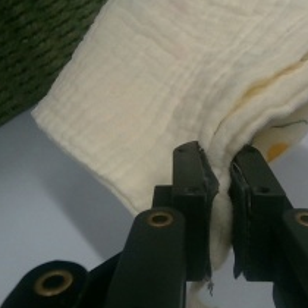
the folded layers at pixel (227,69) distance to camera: 124 mm
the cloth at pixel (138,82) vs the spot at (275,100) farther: the cloth at pixel (138,82)
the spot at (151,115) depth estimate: 145 mm
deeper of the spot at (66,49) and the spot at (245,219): the spot at (66,49)
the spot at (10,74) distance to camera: 292 mm
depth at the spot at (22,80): 302 mm
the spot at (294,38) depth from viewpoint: 112 mm
